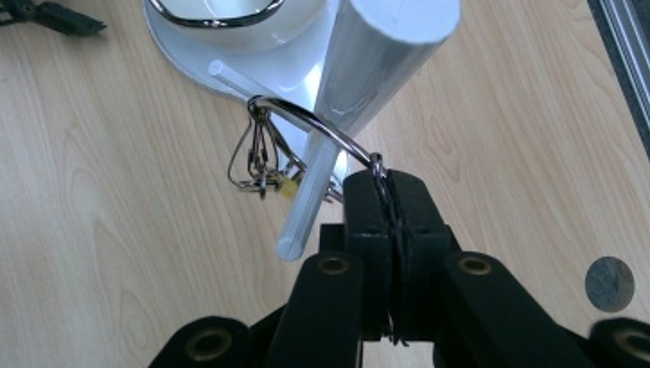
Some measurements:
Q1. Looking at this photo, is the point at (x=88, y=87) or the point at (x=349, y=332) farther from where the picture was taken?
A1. the point at (x=88, y=87)

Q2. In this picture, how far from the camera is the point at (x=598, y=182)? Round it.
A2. 0.34 m

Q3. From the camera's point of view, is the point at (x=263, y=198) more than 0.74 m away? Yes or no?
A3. no

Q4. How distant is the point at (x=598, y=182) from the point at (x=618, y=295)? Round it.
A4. 0.10 m

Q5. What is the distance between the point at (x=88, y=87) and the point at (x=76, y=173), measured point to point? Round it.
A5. 0.07 m

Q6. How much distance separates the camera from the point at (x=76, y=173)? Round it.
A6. 0.30 m

